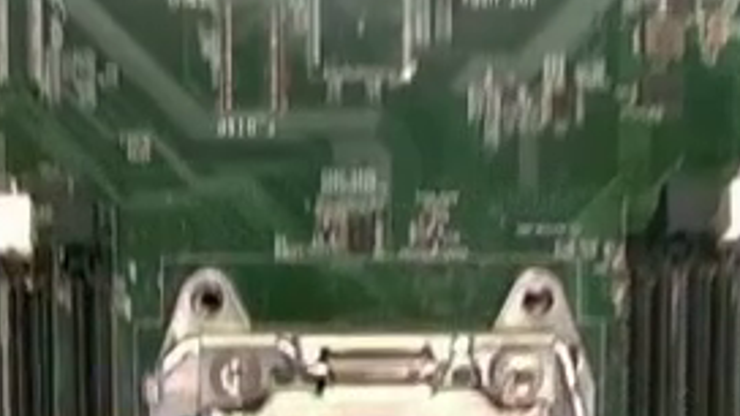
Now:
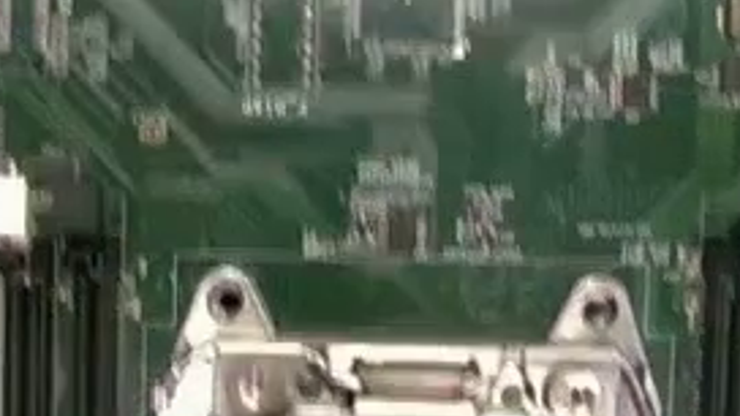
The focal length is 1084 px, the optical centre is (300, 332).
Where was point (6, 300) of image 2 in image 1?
[11, 303]
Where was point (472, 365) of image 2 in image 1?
[426, 351]
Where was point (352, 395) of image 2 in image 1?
[322, 381]
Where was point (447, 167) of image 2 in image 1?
[399, 176]
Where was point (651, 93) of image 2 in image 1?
[577, 108]
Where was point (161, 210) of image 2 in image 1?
[148, 221]
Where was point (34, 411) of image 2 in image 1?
[38, 403]
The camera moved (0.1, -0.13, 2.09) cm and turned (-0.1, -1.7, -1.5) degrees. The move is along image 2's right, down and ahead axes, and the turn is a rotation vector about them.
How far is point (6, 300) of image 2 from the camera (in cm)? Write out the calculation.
Same point in image 1: (11, 303)
Lens distortion: small
Without the rotation = (11, 303) rotated by (0.1, 1.7, 1.5) degrees = (46, 294)
Disparity in x = 46 − 6 = 40 px
Pixels from centre = 46 − 300 = -254 px
Depth = (focal length × move right − pixels from centre × move ahead) / disparity = (1084 × 0.1 − (-254) × 2.09) / 40 = (108.4 − (-530.86)) / 40 = 639.26 / 40 = 16.0 cm
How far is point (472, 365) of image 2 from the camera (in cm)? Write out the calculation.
Same point in image 1: (426, 351)
Lens distortion: small
Without the rotation = (426, 351) rotated by (0.1, 1.7, 1.5) degrees = (458, 353)
Disparity in x = 458 − 472 = -14 px
Pixels from centre = 458 − 300 = 158 px
Depth = (focal length × move right − pixels from centre × move ahead) / disparity = (1084 × 0.1 − 158 × 2.09) / (-14) = (108.4 − 330.22) / (-14) = -221.82 / (-14) = 15.8 cm
